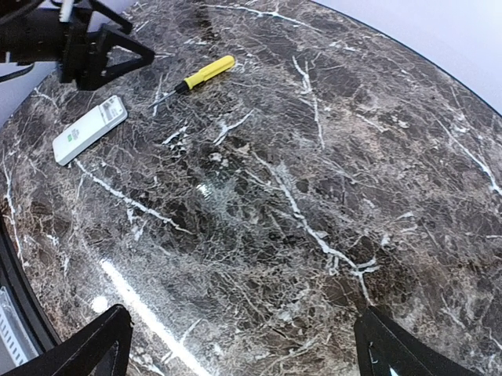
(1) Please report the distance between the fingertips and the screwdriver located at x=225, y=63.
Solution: 369 millimeters.
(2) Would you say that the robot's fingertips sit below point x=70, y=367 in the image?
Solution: No.
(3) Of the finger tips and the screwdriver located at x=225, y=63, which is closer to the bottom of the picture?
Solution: The finger tips.
